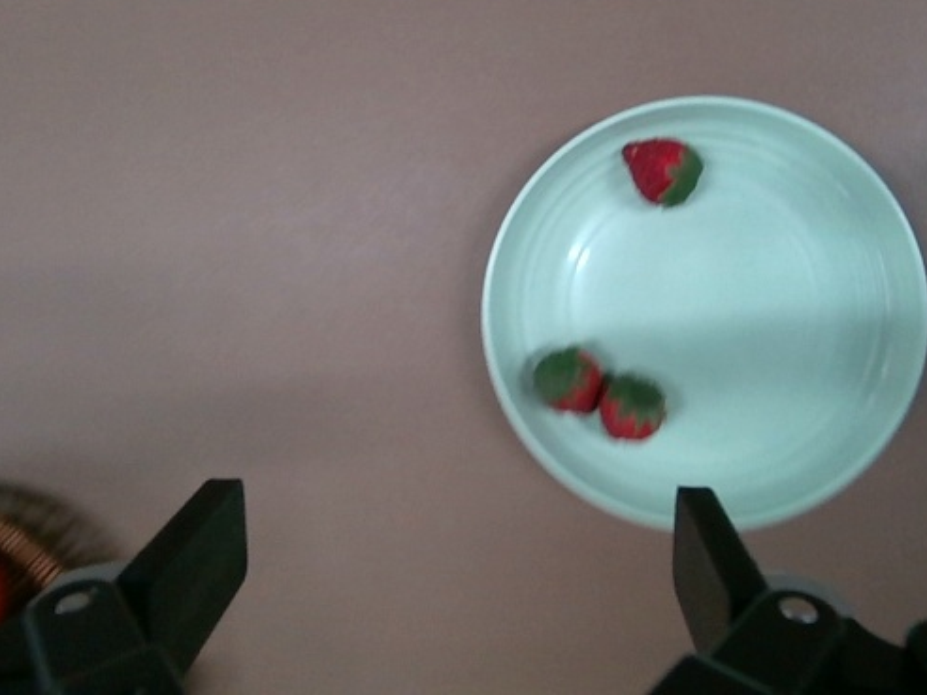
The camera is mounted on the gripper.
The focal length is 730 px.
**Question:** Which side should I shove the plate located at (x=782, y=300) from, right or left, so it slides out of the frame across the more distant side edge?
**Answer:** right

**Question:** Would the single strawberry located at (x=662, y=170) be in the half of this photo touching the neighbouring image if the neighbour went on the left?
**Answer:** no

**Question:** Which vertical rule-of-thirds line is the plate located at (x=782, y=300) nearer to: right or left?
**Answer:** right

